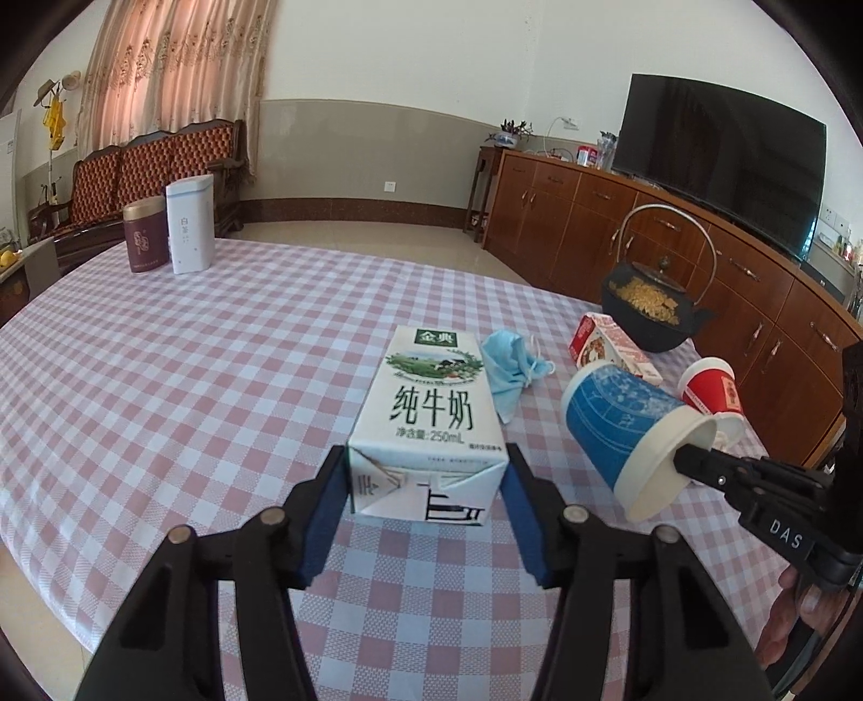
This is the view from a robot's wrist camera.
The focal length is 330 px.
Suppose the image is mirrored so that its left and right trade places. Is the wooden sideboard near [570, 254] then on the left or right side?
left
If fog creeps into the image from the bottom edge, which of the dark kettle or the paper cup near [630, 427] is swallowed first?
the paper cup
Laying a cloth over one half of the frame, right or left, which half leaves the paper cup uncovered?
left
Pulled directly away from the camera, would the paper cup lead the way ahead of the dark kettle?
no
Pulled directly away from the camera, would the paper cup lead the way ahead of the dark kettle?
no
